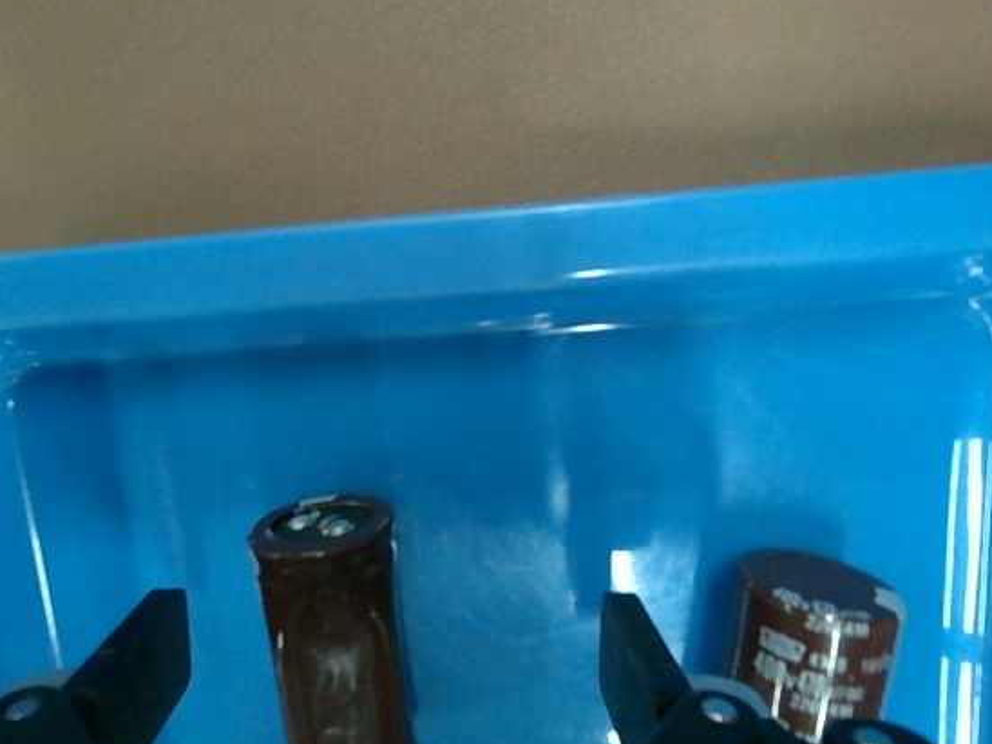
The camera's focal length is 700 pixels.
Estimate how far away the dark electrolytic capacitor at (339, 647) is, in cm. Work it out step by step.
True span ~ 2.5 cm
Edges: (274, 655), (398, 641)
Span in the image = sqrt((398 - 274)**2 + (655 - 641)**2) = 125 px
Depth = focal length * true span / span in the image = 700 * 2.5 / 125 = 14.0 cm
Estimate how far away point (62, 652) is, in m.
0.170
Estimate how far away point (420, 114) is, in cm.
14.5
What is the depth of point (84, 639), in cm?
17.0
